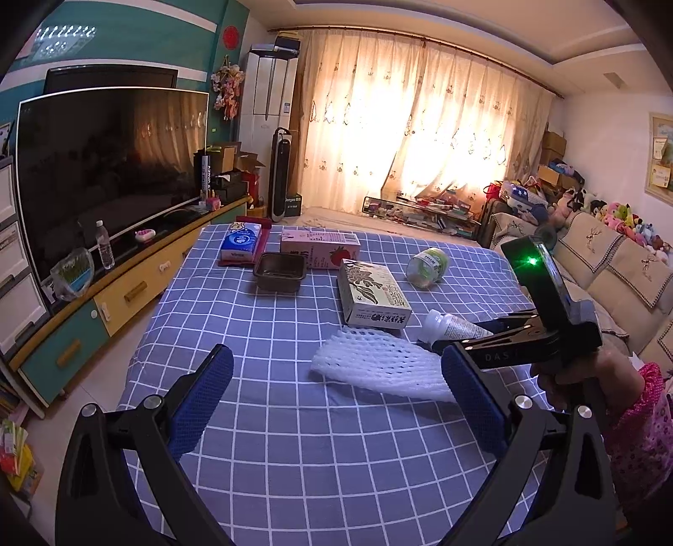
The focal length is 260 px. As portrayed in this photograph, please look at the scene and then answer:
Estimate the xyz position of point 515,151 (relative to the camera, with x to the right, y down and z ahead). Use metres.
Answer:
(2.064, -1.421, 2.145)

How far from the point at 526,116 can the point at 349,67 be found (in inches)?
81.18

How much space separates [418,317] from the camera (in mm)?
332

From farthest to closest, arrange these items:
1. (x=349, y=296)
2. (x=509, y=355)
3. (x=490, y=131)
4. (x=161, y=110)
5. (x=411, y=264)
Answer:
(x=490, y=131) > (x=161, y=110) > (x=411, y=264) > (x=349, y=296) > (x=509, y=355)

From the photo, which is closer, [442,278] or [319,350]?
[319,350]

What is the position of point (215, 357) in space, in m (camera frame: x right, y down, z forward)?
(-0.047, 0.032, 0.092)

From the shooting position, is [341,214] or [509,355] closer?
[509,355]

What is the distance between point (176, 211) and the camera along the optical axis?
149.5 cm

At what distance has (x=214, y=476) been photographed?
0.13 meters

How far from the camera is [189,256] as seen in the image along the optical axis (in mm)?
380

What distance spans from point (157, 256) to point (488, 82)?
3.37 m

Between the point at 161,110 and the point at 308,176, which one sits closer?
the point at 161,110

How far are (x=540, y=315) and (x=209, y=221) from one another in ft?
5.85

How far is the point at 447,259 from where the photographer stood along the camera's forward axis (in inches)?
16.21

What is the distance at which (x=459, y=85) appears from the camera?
1.96 m

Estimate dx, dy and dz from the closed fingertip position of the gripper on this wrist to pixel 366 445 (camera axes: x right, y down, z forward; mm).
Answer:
(26, 101, 45)

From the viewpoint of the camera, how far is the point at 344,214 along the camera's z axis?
2478mm

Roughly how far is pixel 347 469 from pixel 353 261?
276mm

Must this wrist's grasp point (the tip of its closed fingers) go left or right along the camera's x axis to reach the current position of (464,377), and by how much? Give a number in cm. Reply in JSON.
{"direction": "right", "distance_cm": 5.0}

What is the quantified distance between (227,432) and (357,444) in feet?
0.34

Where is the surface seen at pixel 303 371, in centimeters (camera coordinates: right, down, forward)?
(-2.9, 9.1, 23.5)

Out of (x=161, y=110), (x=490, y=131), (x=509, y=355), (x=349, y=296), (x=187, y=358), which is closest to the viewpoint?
(x=509, y=355)

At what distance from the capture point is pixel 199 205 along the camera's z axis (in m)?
1.64

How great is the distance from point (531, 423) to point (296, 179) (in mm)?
2878

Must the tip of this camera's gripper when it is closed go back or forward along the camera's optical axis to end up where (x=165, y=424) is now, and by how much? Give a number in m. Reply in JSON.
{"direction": "back", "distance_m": 0.075}

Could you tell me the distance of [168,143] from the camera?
1.28 m

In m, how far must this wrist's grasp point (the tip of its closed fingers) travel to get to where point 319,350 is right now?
0.12
